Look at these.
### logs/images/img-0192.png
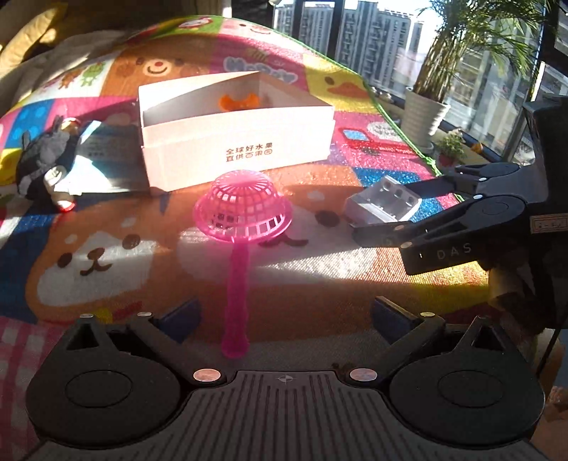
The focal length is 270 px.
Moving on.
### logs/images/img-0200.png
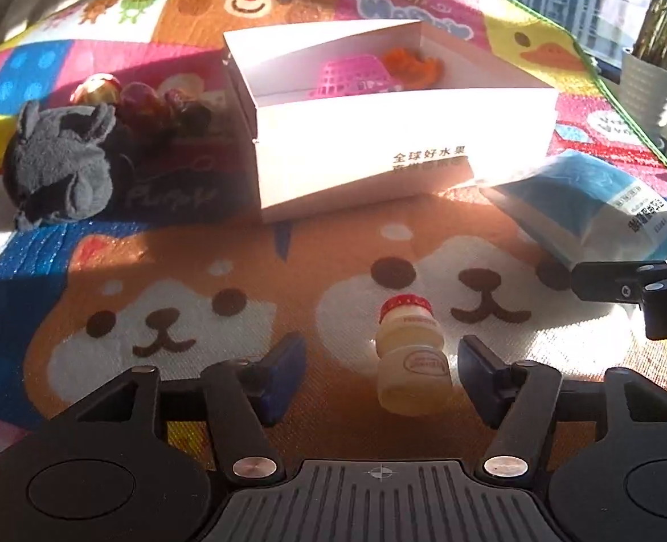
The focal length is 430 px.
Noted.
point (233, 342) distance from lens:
7.0 inches.
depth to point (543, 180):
7.9 inches.
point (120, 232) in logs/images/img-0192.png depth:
7.5 inches.
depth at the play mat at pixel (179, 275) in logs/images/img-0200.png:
8.1 inches.
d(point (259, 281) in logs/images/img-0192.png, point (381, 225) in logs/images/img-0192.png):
3.7 inches.
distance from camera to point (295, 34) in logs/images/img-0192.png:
102.5 inches.
